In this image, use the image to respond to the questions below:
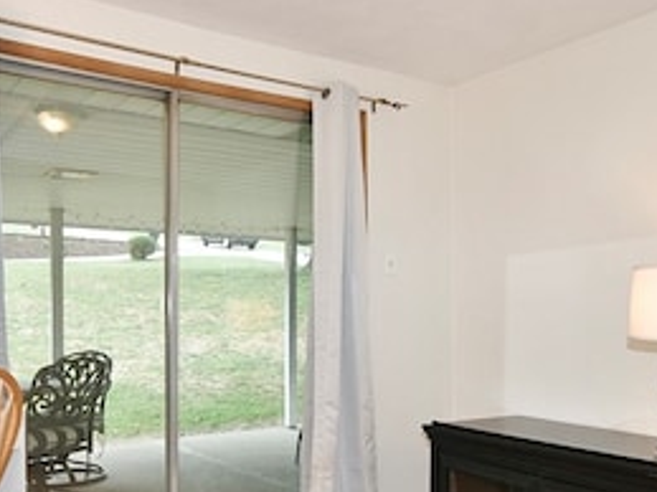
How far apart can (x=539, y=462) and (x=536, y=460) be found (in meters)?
0.01

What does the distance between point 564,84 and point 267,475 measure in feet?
7.92

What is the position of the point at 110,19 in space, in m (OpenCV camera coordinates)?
(-0.92, -0.95, 3.29)

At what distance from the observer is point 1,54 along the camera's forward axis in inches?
120

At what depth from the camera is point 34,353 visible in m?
3.05

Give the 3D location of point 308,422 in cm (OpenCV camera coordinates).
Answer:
(-9, 87, 355)

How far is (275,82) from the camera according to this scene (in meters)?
3.69

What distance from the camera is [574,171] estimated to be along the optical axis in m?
3.52

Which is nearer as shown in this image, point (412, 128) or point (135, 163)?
point (135, 163)

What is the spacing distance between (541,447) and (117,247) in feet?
6.47

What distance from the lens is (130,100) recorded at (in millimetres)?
3381

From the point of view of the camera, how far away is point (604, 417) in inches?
128

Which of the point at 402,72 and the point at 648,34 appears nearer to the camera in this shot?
the point at 648,34

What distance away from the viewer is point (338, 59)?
3909 millimetres

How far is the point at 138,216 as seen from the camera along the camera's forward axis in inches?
132

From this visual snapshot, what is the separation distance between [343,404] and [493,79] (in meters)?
1.91

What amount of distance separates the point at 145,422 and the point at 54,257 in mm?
815

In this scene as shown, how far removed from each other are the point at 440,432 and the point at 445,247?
4.18 ft

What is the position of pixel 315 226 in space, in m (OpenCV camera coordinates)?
(-0.05, -0.08, 3.65)

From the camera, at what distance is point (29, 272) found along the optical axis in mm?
3072

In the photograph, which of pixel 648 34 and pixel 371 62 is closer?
pixel 648 34
